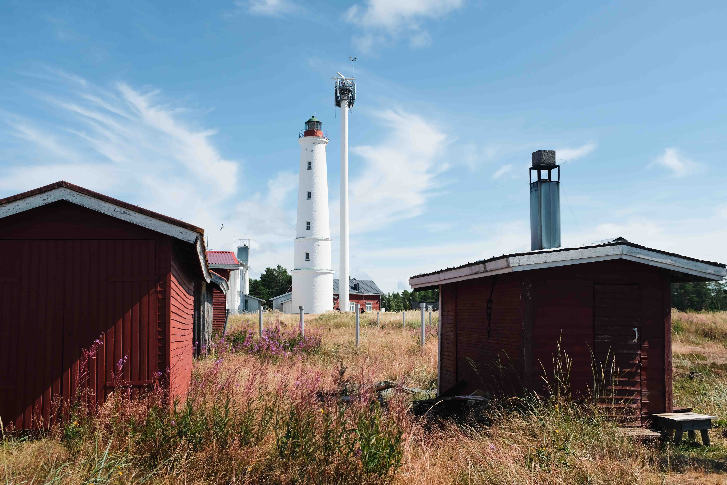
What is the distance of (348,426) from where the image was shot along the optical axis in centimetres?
567

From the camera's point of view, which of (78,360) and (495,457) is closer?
(495,457)

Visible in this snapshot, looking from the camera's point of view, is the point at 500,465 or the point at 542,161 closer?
the point at 500,465

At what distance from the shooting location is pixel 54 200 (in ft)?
21.5

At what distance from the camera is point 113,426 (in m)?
5.62

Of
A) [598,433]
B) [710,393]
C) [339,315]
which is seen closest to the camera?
[598,433]

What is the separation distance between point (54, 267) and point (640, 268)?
7661mm

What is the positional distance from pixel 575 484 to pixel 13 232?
22.4 feet

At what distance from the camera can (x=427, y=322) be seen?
2728 cm

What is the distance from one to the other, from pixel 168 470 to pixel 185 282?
4.34m

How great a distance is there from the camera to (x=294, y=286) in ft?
134

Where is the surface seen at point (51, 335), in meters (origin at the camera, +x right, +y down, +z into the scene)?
(-3.73, 1.12, 6.62)

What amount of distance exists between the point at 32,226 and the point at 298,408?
4.13m

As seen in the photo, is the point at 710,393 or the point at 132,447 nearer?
the point at 132,447

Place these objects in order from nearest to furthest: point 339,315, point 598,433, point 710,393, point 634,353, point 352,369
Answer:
point 598,433 → point 634,353 → point 710,393 → point 352,369 → point 339,315

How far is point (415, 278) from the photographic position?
1094 centimetres

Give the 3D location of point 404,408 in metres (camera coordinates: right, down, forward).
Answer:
(0.40, 1.62, 5.43)

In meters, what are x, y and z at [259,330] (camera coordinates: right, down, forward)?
(-3.29, 2.79, 17.50)

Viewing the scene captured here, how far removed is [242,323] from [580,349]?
2037 cm

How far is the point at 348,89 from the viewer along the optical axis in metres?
45.7

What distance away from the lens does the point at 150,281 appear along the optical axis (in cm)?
685

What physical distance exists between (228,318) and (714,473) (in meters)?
23.7

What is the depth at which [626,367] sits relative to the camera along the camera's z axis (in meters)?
7.55
